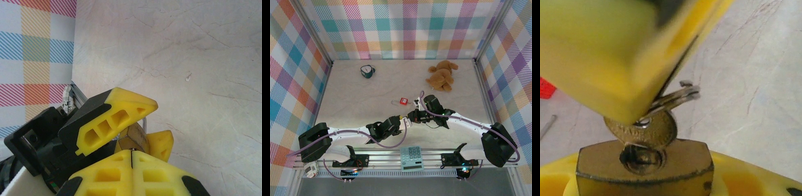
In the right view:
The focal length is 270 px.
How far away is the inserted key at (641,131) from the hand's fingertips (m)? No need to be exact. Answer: around 0.04 m
